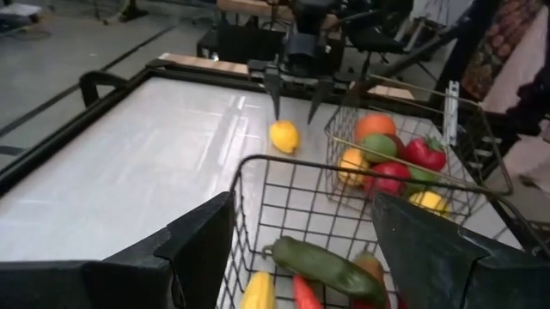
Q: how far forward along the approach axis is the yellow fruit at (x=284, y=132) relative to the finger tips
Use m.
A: 0.387 metres in the pointing direction.
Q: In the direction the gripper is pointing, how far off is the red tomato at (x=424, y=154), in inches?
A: Estimated 13.4 inches.
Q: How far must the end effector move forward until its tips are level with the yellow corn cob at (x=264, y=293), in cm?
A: It's 10.6 centimetres.
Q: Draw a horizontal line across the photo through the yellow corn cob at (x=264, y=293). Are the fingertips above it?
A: Yes.
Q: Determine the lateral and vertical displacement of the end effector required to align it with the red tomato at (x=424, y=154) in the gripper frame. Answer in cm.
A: Aligning the claw with the red tomato at (x=424, y=154) in the gripper's own frame takes 23.4 centimetres right and 9.8 centimetres down.
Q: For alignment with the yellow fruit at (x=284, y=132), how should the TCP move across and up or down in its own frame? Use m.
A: It's 0.001 metres left and 0.073 metres down in the gripper's frame.
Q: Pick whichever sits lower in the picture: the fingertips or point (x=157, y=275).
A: In the picture, point (x=157, y=275) appears lower than the fingertips.
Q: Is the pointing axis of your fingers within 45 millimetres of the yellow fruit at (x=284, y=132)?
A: no
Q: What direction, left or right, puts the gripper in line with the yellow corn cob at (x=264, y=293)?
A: Left, I think.
